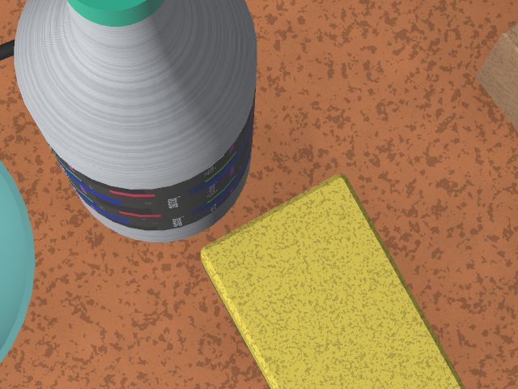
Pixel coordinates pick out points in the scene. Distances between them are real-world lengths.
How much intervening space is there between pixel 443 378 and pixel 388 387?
0.02 metres

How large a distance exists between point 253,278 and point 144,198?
10.1 cm

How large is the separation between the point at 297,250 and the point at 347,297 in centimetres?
2.7

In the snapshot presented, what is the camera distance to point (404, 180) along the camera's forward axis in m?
0.76

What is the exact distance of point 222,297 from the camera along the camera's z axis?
72.4 cm

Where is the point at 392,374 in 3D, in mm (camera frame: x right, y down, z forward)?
(51, 69, 709)

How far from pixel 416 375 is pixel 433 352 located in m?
0.01

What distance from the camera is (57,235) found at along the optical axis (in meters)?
0.75

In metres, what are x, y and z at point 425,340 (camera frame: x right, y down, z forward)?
(0.064, 0.056, 0.711)

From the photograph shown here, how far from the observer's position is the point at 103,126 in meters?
0.55

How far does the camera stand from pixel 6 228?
73.5 cm

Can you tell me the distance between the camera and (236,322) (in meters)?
0.72

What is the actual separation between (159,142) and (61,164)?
0.09 meters

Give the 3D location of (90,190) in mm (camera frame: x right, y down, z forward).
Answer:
(-59, -2, 643)

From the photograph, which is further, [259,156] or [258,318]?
[259,156]

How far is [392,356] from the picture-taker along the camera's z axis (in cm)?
71.0

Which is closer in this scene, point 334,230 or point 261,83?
point 334,230

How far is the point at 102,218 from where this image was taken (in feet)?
2.39

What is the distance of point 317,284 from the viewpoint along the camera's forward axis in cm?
71.4

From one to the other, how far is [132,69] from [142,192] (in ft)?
0.31

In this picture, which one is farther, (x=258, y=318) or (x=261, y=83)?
(x=261, y=83)
